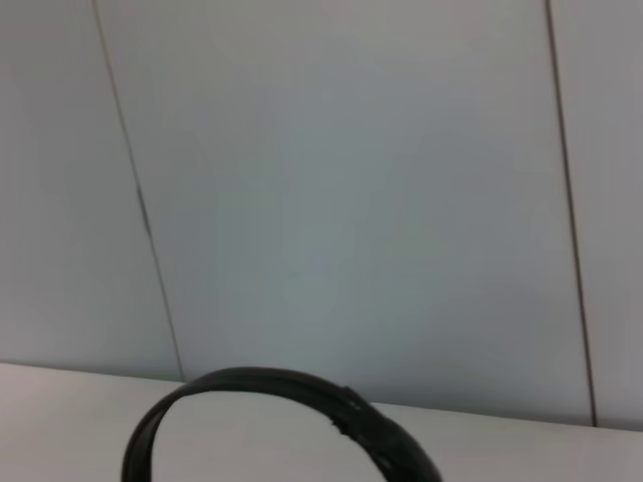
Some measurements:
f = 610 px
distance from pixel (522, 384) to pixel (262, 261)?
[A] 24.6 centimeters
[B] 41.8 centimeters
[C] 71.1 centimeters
A
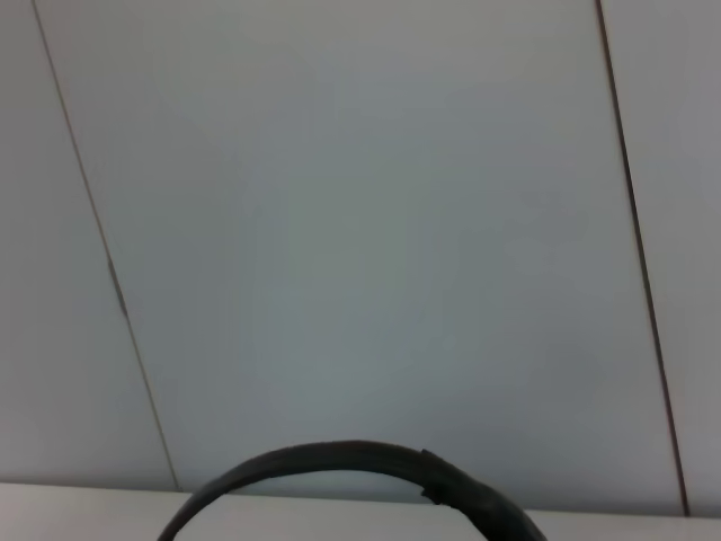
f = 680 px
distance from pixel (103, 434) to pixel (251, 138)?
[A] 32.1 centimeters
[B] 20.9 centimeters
A
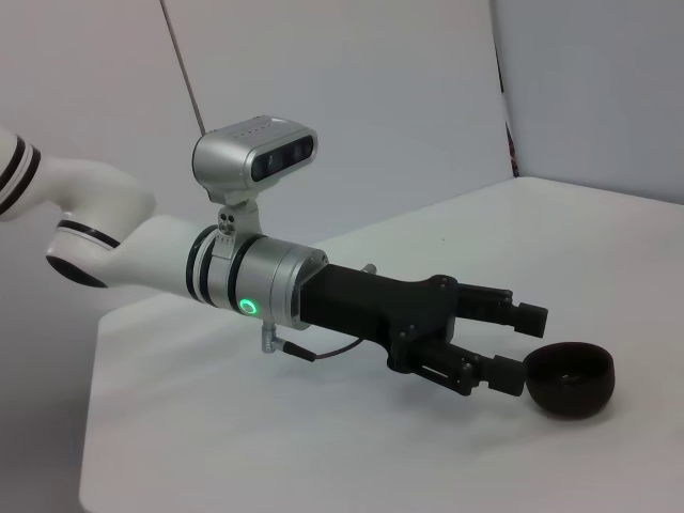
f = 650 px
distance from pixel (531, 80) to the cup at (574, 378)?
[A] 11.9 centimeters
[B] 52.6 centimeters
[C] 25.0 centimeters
B
